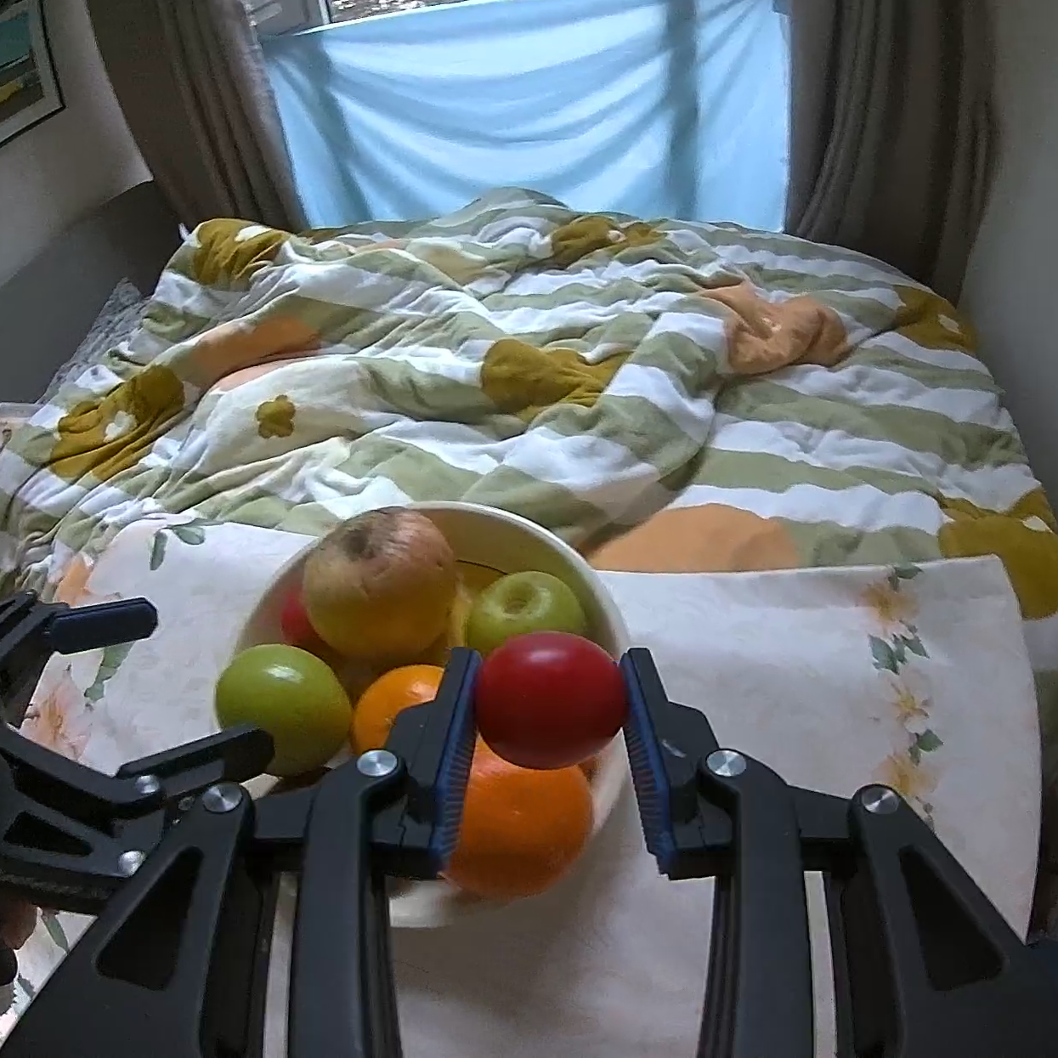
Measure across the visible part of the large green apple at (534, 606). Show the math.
Real span ~ 4.5 cm
Edges: (467, 621), (577, 598)
Apparent span = sqrt((577 - 467)**2 + (621 - 598)**2) = 112 px
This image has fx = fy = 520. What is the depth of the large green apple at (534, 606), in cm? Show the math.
Distance from the camera = focal length * real span / apparent span = 520 * 4.5 / 112 = 20.9 cm
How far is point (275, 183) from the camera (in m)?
1.02
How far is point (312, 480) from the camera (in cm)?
59.5
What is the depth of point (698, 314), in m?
0.63
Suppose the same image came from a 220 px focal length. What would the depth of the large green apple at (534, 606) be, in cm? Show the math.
Distance from the camera = focal length * real span / apparent span = 220 * 4.5 / 112 = 8.8 cm
